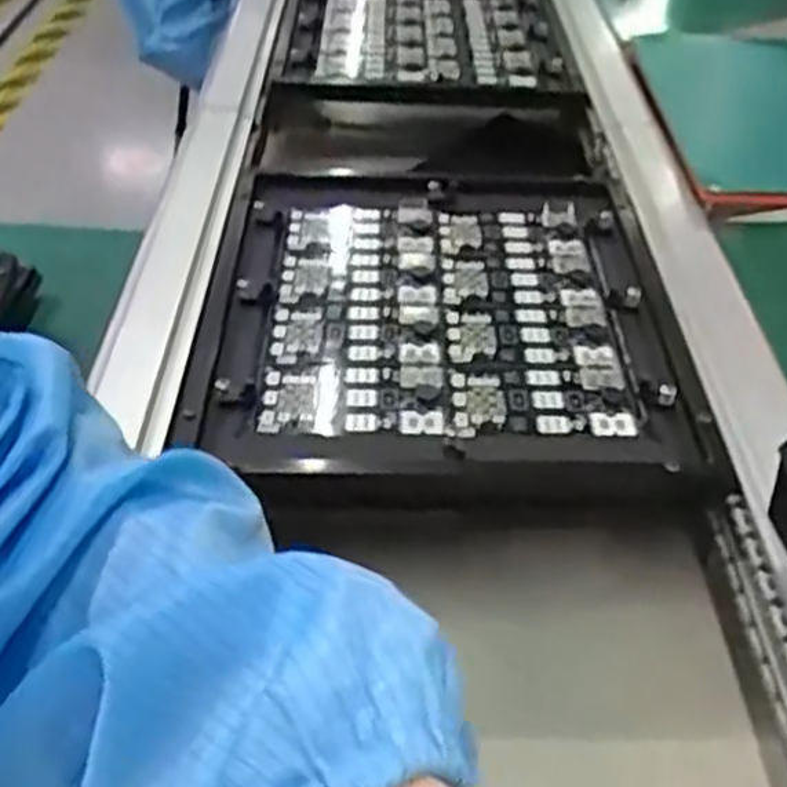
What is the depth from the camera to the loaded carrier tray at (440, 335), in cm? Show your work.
Opposite edges: (168, 437), (711, 454)
Physical span across the view ≈ 32.4 cm
Span in pixels = √((711 - 168)² + (454 - 437)²) = 543 px
Focal length ≈ 930 px
Depth = focal length · physical span / span in pixels = 930 · 32.4 / 543 = 55.5 cm
